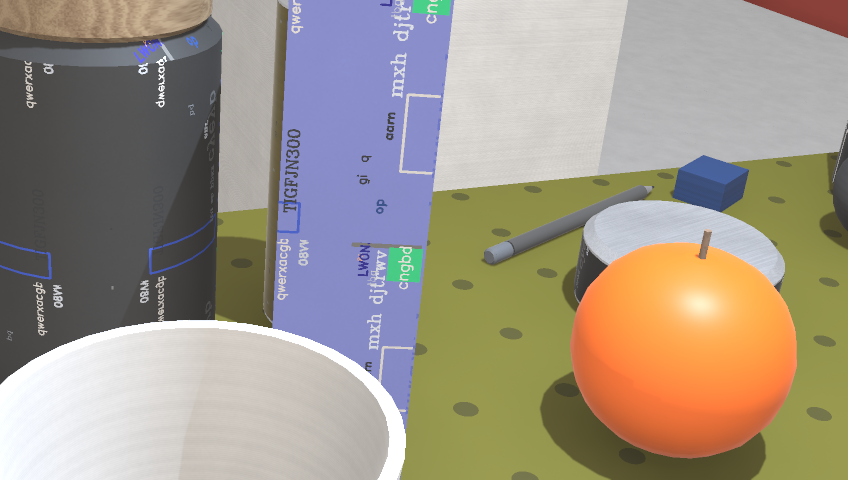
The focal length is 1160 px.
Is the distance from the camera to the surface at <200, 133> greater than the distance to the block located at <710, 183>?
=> No.
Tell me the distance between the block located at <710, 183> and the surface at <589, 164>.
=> 126.9 centimeters.
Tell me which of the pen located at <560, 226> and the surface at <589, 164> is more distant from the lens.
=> The surface at <589, 164>.
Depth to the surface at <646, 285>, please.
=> 38.1 centimeters.
